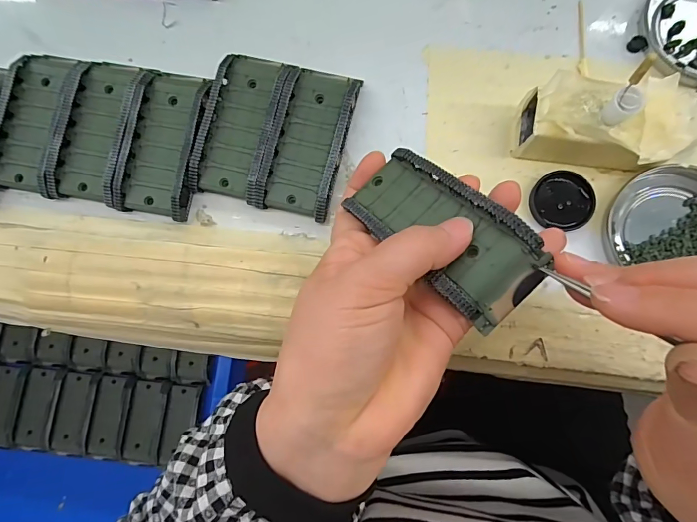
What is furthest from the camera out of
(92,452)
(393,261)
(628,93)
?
(92,452)

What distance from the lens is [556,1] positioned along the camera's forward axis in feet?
0.839

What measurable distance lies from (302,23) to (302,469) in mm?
267

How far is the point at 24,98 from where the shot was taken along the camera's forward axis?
25.6 centimetres

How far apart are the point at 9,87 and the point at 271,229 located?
0.640 feet

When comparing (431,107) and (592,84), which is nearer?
(592,84)

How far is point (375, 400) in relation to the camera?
0.144 meters

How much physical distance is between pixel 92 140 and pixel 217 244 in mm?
107

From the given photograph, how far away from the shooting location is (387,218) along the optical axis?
191 mm

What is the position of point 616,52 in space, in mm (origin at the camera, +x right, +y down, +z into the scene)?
(170, -133, 248)

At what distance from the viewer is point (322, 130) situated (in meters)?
0.241

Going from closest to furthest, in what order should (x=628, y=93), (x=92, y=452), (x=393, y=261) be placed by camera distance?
(x=393, y=261), (x=628, y=93), (x=92, y=452)

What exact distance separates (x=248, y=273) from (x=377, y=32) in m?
0.181

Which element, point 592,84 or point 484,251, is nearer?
point 484,251

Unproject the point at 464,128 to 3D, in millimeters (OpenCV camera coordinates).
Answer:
(73, -84, 247)

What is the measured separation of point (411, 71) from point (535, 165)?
0.100 metres

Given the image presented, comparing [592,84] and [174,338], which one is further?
[174,338]

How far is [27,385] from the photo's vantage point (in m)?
0.464

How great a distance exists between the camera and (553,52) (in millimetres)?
252

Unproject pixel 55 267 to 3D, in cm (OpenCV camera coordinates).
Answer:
(-18.3, 0.4, 24.4)

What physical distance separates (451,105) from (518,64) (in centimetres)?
5.0

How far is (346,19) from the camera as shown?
26.3cm

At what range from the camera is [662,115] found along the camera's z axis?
20.7cm
